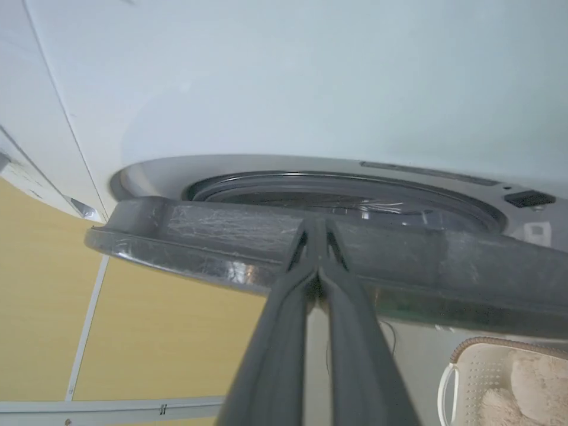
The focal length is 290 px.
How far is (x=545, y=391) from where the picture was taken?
0.383m

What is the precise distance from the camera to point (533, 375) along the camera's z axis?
40.0 cm

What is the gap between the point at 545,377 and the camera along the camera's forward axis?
0.384m

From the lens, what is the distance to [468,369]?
49.1 centimetres

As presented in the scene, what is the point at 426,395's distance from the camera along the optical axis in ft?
2.240

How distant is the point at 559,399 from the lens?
1.207ft
